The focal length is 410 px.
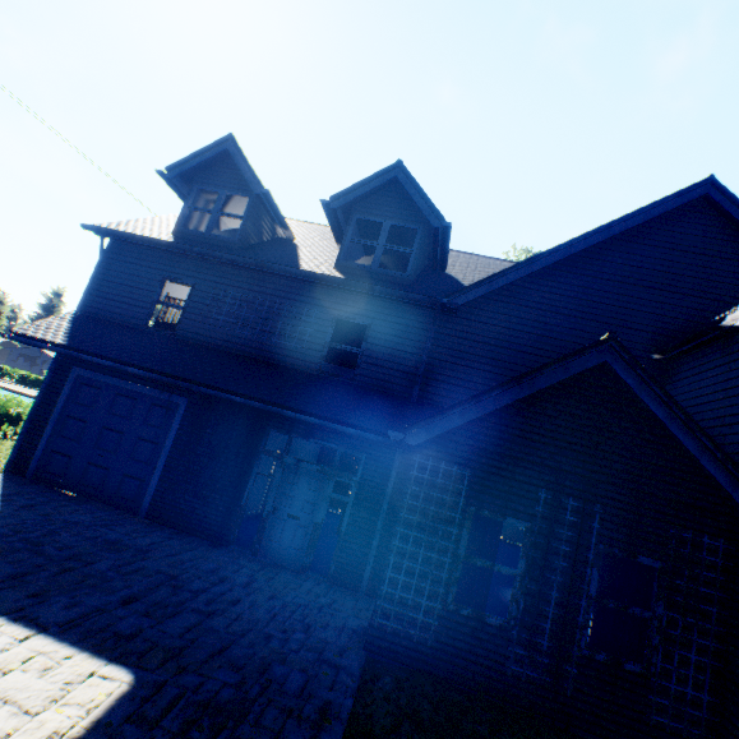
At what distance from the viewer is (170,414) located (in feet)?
34.4

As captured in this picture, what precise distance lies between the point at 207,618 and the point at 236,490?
12.8 ft

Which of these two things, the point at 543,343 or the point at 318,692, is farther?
the point at 543,343

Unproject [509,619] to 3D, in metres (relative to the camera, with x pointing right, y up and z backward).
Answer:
(2.16, -3.84, -6.20)

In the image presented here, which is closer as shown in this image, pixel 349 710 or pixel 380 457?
pixel 349 710

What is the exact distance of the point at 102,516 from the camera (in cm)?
924

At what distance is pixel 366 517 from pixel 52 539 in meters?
5.85

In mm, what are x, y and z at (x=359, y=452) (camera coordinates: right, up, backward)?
(-229, -1944, -9563)

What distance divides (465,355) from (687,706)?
693 centimetres

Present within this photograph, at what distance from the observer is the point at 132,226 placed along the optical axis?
12280 millimetres

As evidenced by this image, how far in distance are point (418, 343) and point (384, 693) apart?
22.5ft

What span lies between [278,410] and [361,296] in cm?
375

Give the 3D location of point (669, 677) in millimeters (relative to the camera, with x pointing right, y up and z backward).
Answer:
(4325, -4430, -5757)

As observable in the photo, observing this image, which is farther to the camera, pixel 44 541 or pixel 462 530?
pixel 44 541

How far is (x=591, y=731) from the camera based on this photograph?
573 cm

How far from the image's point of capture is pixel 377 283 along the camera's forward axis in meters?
10.3

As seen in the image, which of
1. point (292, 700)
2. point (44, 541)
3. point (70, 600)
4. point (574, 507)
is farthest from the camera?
point (44, 541)

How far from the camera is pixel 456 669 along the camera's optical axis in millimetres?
6137

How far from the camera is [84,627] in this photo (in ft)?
16.4

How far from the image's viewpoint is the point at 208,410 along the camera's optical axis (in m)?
10.3

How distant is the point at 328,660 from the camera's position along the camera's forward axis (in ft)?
18.9

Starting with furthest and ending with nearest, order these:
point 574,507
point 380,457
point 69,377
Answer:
point 69,377, point 380,457, point 574,507

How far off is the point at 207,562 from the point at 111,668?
12.7ft
